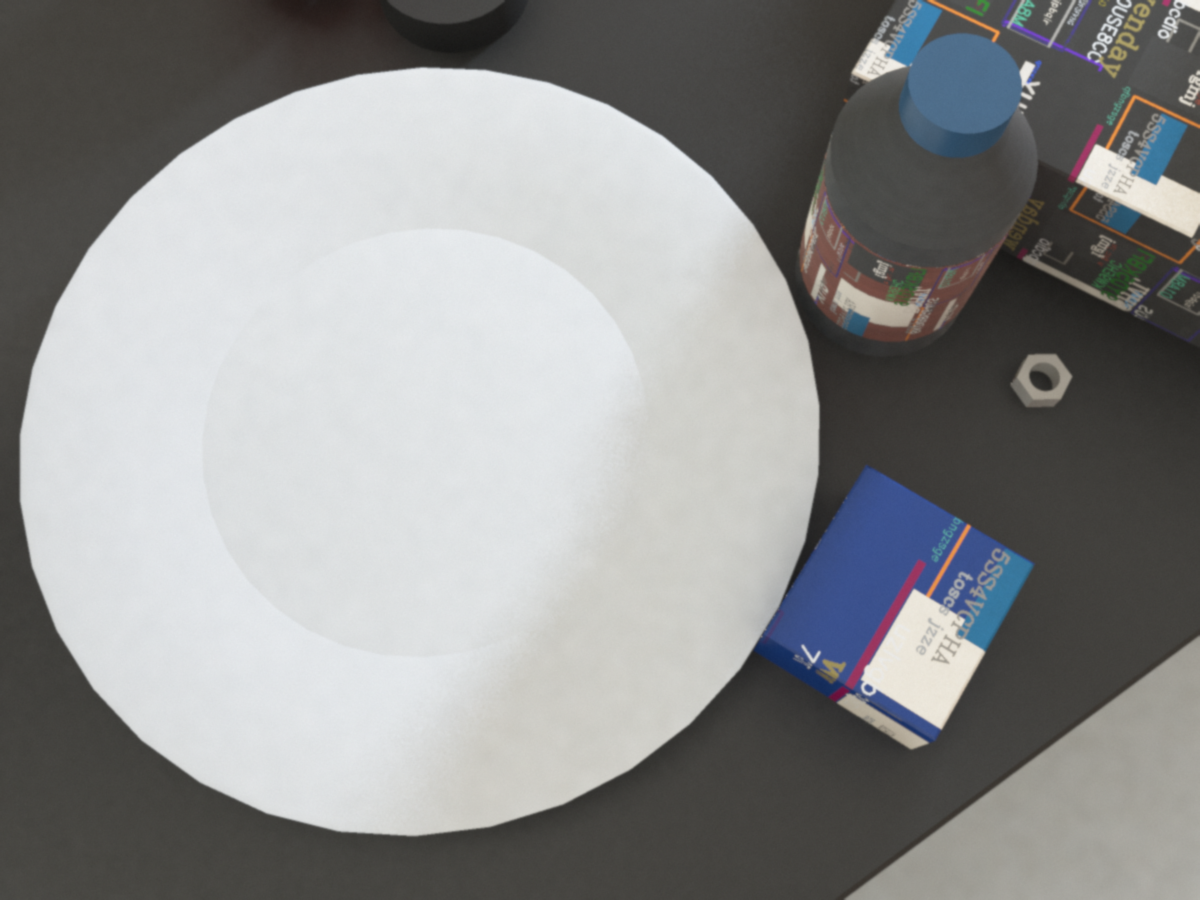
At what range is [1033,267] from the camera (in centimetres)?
48.0

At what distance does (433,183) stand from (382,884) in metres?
0.240

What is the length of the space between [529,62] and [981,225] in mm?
200

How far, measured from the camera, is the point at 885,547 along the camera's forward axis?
41.5 centimetres

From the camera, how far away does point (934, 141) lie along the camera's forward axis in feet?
1.187

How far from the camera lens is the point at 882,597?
16.17 inches

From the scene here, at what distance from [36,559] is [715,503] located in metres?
0.221

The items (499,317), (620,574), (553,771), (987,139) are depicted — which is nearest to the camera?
(987,139)

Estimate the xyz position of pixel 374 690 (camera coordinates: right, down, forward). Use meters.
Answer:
(-0.073, 0.077, 0.435)

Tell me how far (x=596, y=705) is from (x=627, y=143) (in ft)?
0.642

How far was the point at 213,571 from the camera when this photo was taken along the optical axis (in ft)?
1.472

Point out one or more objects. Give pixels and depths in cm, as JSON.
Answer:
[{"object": "box", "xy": [894, 609], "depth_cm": 41.0}, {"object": "plate", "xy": [419, 451], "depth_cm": 46.1}]

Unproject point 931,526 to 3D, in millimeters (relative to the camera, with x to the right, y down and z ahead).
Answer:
(102, 24, 417)

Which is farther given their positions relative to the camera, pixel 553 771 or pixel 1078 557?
pixel 1078 557

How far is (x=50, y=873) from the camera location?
429mm

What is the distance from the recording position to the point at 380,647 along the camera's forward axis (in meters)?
0.443

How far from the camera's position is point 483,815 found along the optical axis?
16.25 inches

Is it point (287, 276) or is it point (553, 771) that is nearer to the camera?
point (553, 771)
